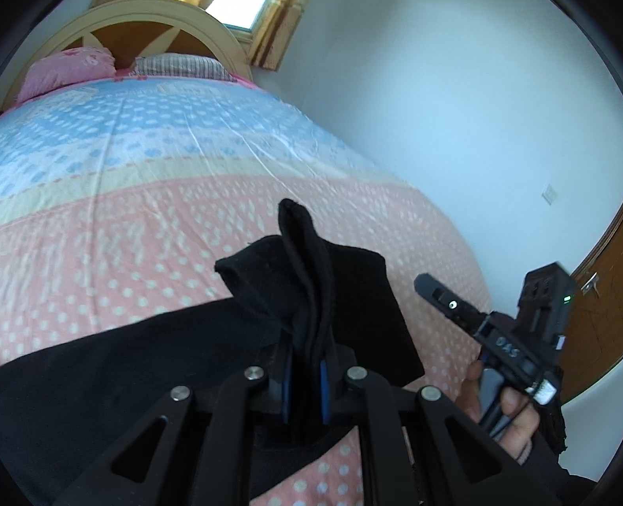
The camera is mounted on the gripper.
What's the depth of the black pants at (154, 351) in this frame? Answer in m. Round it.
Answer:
It's 0.15 meters away.
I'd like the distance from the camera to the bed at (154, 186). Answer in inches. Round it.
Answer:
Around 11 inches.
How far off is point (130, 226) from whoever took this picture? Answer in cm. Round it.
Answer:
Around 22 centimeters.
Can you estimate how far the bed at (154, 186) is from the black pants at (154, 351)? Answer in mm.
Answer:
My estimate is 241 millimeters.
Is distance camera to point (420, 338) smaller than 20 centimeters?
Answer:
No.
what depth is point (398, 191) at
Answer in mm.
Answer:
Somewhere near 648 millimeters.
